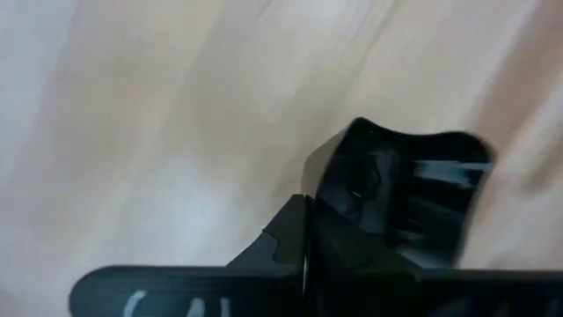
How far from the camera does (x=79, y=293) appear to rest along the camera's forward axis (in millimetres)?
35

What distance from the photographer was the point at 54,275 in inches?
5.15

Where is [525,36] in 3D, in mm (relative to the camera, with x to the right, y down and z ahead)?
(129, -66, 150)

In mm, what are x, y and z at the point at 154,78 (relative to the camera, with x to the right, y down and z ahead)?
(-55, -35, 120)

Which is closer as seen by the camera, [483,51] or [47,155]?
[47,155]

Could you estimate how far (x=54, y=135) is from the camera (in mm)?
118

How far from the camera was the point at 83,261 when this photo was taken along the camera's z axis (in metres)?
0.132

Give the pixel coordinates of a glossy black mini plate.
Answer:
(400, 198)

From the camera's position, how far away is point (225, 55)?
124 millimetres

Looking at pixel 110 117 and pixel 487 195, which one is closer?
pixel 110 117

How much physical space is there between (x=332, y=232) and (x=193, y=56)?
0.307 ft

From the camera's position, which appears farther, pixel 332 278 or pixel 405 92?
pixel 405 92

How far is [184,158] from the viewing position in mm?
130

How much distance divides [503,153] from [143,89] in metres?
0.194

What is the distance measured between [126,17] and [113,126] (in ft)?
0.147

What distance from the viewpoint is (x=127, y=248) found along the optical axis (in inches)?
5.31

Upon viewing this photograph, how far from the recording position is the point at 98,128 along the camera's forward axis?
12.0 centimetres

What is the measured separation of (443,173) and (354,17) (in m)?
0.080

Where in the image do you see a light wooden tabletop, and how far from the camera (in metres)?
[158, 132], 0.126 metres
